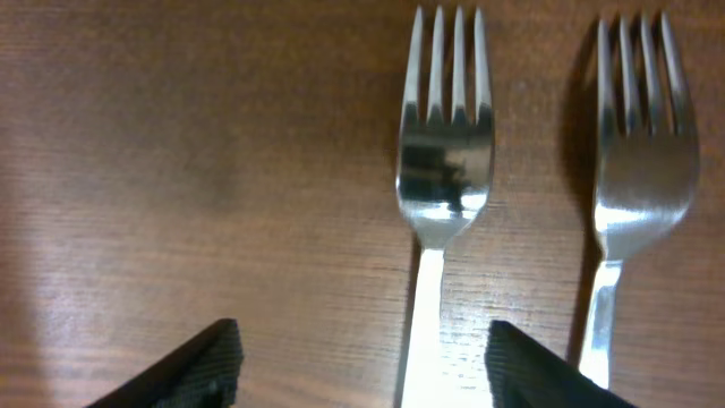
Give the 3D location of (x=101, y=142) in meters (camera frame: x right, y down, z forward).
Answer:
(-0.088, -0.021, 0.125)

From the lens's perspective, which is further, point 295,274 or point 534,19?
point 295,274

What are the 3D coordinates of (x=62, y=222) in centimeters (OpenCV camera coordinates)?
(-10.8, 0.7, 13.3)

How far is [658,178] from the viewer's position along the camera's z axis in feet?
0.337

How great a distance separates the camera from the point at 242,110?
120mm

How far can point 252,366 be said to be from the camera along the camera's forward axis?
0.143 meters

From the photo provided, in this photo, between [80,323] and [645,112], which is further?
[80,323]

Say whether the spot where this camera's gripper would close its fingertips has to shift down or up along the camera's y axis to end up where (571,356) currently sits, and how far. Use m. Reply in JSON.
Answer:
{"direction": "down", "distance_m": 0.022}

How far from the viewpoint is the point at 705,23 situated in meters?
0.107

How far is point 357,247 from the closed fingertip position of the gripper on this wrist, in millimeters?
39

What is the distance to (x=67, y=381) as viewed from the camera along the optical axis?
15.0 cm

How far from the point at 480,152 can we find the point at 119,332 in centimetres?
14.9

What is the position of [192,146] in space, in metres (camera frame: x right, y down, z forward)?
(-0.056, -0.019, 0.123)

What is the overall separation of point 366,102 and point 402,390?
109 millimetres

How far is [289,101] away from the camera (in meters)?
0.118

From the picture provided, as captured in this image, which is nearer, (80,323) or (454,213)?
(454,213)

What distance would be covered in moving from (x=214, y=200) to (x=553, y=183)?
0.114m

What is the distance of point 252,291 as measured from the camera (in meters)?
0.135

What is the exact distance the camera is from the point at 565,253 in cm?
12.5

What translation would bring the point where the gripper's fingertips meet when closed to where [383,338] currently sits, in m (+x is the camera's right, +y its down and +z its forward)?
(0.009, 0.016, 0.042)

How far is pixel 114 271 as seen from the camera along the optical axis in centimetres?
13.6

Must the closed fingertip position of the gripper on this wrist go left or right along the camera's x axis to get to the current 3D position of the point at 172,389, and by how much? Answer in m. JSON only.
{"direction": "left", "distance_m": 0.032}

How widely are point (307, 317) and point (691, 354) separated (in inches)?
5.48

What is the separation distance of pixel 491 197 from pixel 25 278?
17.5cm
